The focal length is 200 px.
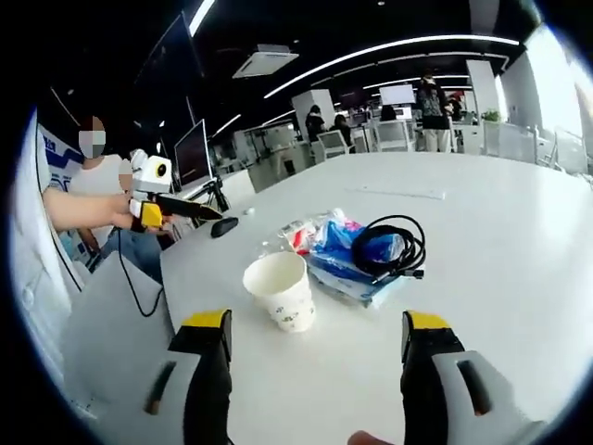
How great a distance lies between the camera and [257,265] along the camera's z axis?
217 millimetres

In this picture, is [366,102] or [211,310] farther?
[366,102]

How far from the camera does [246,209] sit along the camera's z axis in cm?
70.8

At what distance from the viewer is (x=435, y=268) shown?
231 mm

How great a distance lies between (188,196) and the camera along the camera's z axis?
0.57 meters

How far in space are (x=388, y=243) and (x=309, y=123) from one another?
11.486 ft

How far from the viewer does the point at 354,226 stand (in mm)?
348

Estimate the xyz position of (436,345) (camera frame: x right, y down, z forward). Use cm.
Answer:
(5.5, 5.2, 6.2)

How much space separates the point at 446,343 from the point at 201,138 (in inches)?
31.95

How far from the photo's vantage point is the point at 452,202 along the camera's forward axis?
1.186 feet

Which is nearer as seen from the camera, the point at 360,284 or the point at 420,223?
the point at 360,284

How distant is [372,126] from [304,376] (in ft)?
12.32

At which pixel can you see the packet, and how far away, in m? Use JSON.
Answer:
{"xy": [345, 258], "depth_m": 0.282}

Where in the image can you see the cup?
(281,290)

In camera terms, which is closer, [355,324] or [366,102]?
[355,324]

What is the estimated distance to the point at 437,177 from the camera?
0.50 meters

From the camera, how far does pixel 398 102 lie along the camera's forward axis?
8.398 feet

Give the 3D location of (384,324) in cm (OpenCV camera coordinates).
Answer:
(8.0, 10.8, 18.8)

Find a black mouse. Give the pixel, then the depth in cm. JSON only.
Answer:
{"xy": [223, 227], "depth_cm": 54.4}

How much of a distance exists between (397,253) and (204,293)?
336 mm
